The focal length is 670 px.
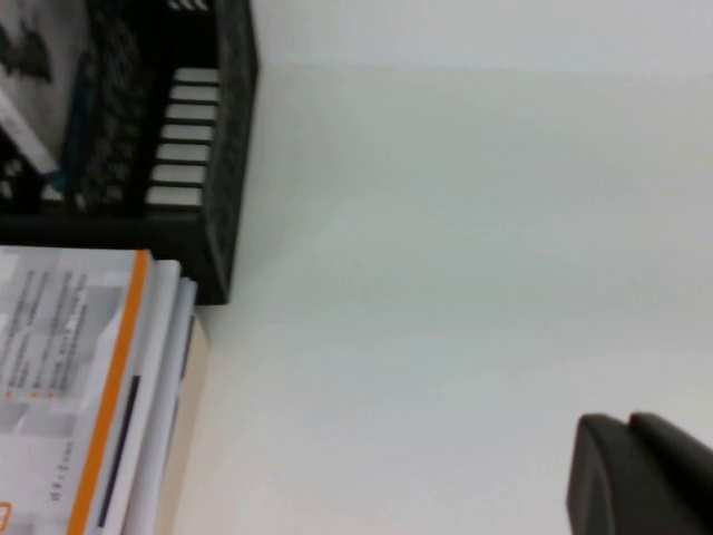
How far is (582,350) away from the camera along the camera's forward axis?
0.470 m

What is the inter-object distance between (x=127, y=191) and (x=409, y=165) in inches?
8.86

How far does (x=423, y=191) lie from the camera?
0.548 metres

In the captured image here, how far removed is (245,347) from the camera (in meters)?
0.468

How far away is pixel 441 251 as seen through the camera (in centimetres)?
51.5

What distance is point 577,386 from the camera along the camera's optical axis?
0.455 metres

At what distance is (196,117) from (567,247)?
0.327 meters

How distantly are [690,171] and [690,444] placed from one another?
52.6 cm

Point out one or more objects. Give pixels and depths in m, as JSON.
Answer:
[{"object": "stand", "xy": [230, 168], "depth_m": 0.491}]

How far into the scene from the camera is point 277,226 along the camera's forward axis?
526 millimetres

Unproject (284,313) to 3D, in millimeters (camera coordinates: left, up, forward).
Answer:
(50, -23, 483)

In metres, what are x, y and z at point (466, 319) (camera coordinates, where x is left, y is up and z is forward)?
(-0.080, -0.027, 0.482)

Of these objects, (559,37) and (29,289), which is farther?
(559,37)

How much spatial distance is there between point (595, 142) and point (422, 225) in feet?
0.578

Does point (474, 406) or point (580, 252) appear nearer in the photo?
point (474, 406)

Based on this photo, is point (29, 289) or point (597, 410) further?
point (597, 410)

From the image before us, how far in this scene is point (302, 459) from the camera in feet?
1.393

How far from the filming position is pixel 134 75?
54.1 cm
